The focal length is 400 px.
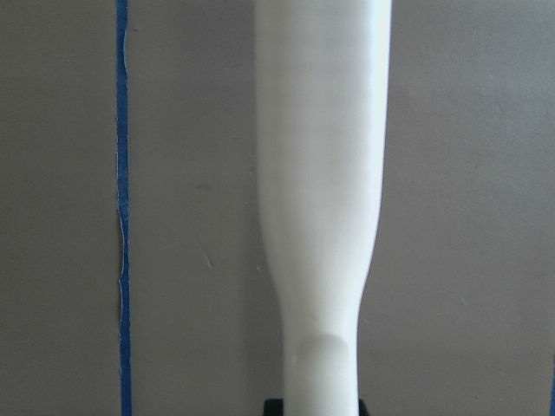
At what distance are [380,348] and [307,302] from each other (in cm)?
27.6

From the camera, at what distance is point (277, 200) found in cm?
13.5

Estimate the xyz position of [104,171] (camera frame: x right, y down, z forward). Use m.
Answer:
(-0.156, -0.032, 0.359)

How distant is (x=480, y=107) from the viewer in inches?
13.73

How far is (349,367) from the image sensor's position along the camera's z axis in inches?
5.25

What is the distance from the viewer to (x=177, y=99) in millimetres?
352

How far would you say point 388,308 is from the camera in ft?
1.21

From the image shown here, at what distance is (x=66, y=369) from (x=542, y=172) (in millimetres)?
474

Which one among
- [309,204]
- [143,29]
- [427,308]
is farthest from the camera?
[427,308]

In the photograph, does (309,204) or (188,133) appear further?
(188,133)

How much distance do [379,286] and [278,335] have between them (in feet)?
0.34

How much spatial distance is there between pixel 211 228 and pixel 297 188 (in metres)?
0.24

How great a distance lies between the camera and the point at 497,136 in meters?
0.35

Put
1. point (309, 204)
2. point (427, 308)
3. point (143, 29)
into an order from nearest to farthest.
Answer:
1. point (309, 204)
2. point (143, 29)
3. point (427, 308)

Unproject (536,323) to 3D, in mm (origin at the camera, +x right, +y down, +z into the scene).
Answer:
(238, 108, 369)

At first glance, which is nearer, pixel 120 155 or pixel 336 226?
pixel 336 226

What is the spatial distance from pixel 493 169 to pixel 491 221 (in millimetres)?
46

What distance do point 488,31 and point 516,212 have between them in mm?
160

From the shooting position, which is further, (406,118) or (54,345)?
(54,345)

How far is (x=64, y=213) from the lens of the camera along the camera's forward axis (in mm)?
364

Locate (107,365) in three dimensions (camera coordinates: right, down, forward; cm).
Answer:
(-16.2, 15.0, 37.9)

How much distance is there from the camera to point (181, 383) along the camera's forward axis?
0.38m

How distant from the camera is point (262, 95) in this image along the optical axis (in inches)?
5.57
